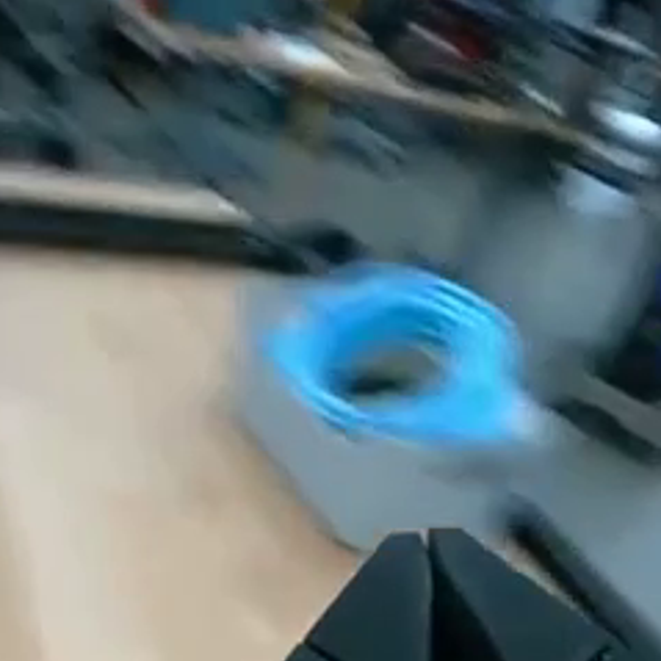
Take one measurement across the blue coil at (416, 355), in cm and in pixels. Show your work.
Physical size ~ 16.0 cm
Edges: (267, 337), (519, 369)
Apparent size = sqrt((519 - 267)**2 + (369 - 337)**2) = 254 px
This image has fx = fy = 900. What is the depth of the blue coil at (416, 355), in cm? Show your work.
Distance = focal length * physical size / apparent size = 900 * 16.0 / 254 = 56.7 cm
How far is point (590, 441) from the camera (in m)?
2.828
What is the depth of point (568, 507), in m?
2.416
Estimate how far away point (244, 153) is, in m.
4.039
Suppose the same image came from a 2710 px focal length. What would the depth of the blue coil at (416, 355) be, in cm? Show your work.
Distance = focal length * physical size / apparent size = 2710 * 16.0 / 254 = 170.7 cm
